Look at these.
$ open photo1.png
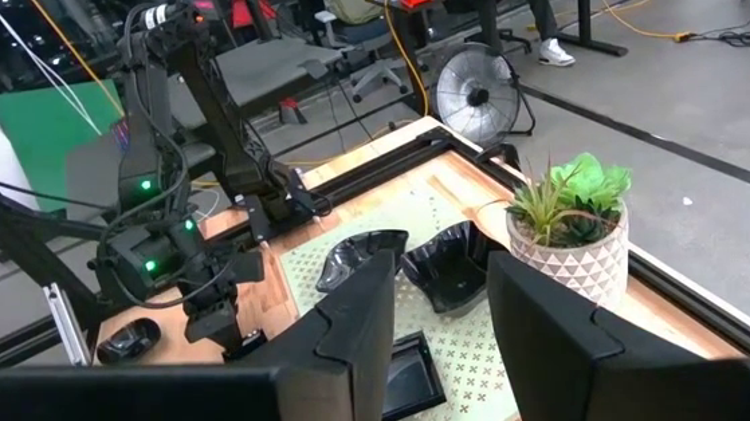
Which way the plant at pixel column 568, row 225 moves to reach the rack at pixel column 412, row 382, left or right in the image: left.
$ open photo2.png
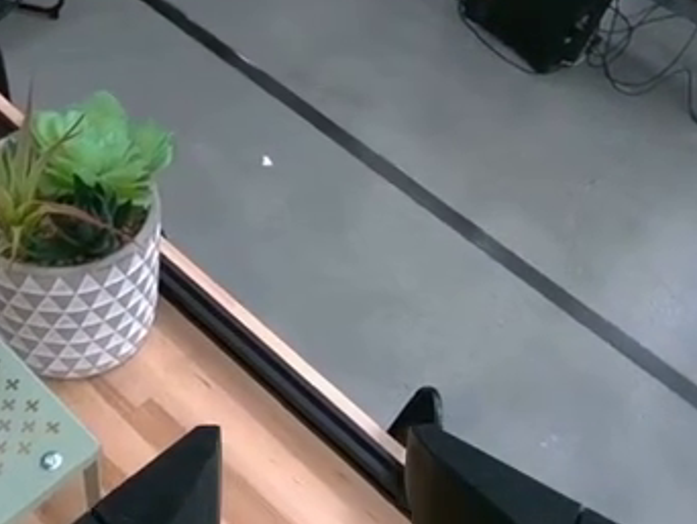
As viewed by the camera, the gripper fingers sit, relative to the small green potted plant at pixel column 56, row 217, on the right.
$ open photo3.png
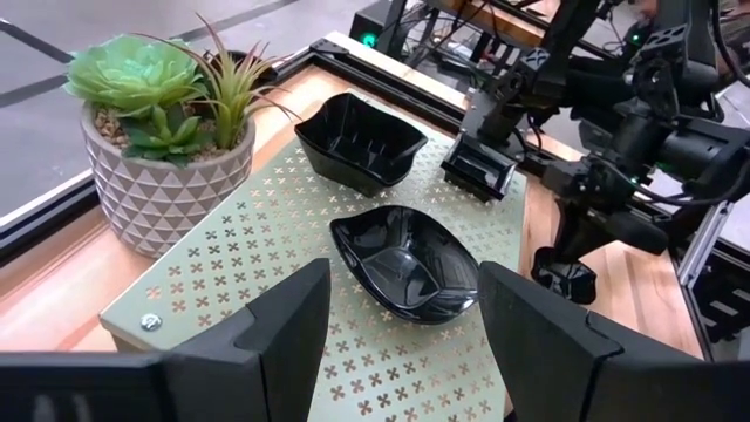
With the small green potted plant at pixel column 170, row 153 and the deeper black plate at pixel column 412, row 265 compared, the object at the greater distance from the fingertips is the small green potted plant.
